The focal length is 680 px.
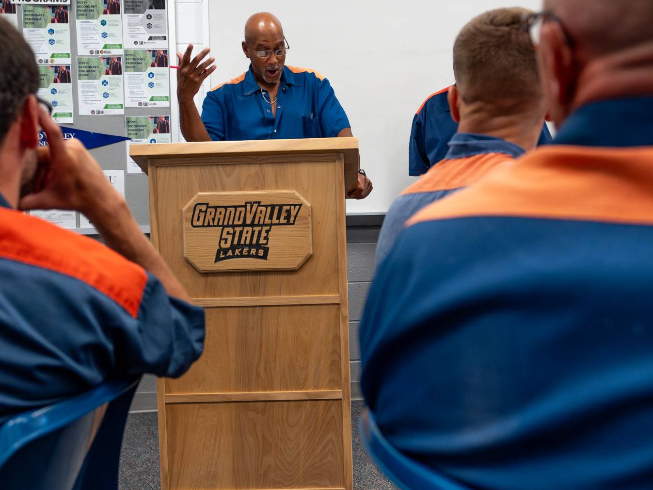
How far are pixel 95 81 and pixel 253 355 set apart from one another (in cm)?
186

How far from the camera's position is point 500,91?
4.50ft

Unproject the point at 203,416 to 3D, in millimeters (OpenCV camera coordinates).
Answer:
(-385, 536, 2151)

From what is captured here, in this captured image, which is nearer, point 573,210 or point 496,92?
point 573,210

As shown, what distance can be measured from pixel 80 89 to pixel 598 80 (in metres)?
3.17

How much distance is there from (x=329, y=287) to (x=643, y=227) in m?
1.69

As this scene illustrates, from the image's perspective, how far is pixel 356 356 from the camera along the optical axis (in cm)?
364

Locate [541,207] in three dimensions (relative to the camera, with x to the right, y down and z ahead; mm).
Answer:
(156, -27, 497)

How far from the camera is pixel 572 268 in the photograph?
0.46 m

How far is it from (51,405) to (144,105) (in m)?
2.79

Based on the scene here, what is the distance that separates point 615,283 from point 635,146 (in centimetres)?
12

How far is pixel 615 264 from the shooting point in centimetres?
45

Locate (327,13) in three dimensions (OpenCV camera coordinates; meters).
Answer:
(0.01, -1.16, 3.40)

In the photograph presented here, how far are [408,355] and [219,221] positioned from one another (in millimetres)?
1563

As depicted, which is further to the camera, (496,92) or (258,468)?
(258,468)

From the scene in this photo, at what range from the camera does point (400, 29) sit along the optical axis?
11.3 ft

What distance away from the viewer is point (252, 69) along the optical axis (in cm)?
313

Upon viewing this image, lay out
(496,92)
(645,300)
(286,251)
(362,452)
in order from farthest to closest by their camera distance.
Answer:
(362,452), (286,251), (496,92), (645,300)

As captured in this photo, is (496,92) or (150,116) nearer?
(496,92)

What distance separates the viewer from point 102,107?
332cm

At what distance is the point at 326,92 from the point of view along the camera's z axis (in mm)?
3158

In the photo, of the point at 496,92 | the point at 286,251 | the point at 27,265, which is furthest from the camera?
the point at 286,251

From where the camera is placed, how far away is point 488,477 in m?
0.52
